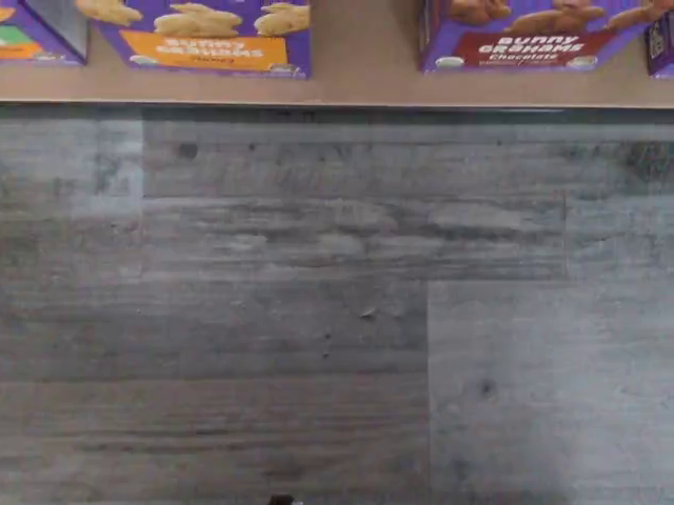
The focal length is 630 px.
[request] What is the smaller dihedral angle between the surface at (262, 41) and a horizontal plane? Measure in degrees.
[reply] about 89 deg
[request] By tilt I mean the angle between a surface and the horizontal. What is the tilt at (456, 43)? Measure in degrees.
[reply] about 89 deg
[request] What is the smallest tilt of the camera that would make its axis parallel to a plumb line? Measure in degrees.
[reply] about 4 deg
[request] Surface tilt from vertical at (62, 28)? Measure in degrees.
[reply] about 1 deg
